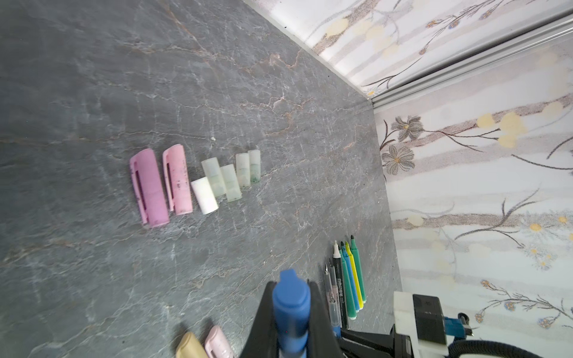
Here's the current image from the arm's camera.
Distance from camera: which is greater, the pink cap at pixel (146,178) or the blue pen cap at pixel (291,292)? the pink cap
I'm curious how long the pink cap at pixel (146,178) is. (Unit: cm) approx. 5.5cm
